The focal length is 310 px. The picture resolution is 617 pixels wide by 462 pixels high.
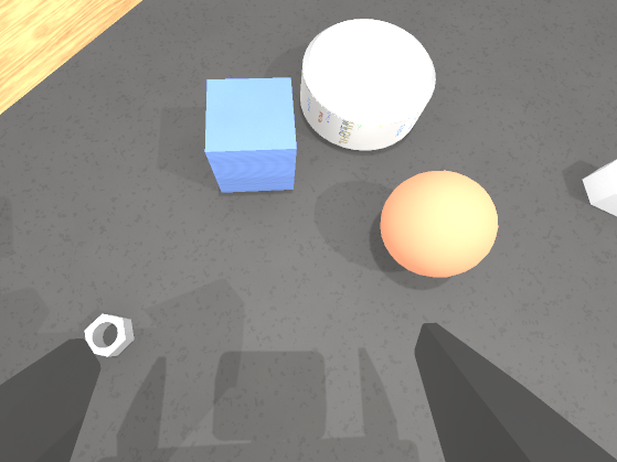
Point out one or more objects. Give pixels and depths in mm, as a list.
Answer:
- nut (99,330): 160 mm
- can (365,84): 190 mm
- block (251,133): 159 mm
- ball (438,224): 144 mm

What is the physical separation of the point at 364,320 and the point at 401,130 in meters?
0.120

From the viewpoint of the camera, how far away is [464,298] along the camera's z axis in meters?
0.189

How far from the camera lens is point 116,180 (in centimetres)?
19.4

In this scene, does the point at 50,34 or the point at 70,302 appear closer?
the point at 70,302

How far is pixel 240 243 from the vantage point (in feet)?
0.616

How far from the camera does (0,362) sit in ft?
0.511

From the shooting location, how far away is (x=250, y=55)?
9.30 inches

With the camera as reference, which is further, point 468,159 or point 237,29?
point 237,29

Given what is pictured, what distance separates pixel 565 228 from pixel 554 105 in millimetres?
101

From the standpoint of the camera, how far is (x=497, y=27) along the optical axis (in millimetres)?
266

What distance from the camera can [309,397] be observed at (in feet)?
0.537

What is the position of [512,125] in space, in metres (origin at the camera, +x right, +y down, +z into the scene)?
(0.147, -0.077, 0.234)

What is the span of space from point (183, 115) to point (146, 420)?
188 millimetres

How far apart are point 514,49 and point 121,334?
34.5 cm

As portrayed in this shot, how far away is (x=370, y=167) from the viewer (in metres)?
0.213

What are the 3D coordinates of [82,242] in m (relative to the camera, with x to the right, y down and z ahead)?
(-0.136, 0.007, 0.180)

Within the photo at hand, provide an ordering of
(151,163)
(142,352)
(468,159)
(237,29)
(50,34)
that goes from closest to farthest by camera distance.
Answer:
(142,352)
(151,163)
(468,159)
(237,29)
(50,34)
